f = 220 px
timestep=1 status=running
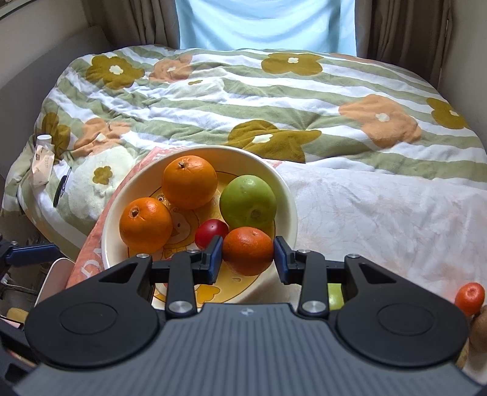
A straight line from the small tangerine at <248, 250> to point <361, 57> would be 143 cm long.
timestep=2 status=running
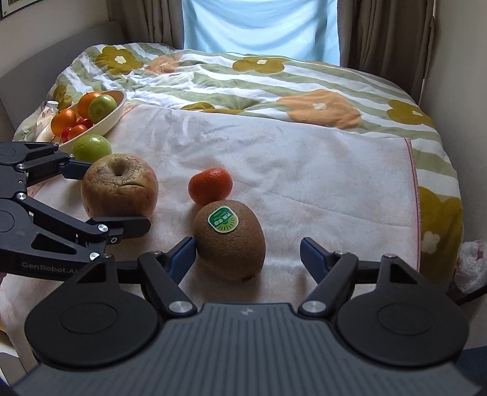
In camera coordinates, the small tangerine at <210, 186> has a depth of 19 cm.
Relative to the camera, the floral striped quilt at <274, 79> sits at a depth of 87 cm.
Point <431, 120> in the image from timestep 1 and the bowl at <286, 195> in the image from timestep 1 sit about 79 cm from each other.
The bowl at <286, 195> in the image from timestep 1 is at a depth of 21 cm.
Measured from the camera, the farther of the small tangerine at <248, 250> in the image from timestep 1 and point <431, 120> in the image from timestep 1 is point <431, 120> in the image from timestep 1.
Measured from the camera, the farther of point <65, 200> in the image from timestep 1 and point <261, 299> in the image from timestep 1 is point <65, 200> in the image from timestep 1.
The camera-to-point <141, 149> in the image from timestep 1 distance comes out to 66 cm.
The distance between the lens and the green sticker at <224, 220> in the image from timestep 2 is 15 cm.
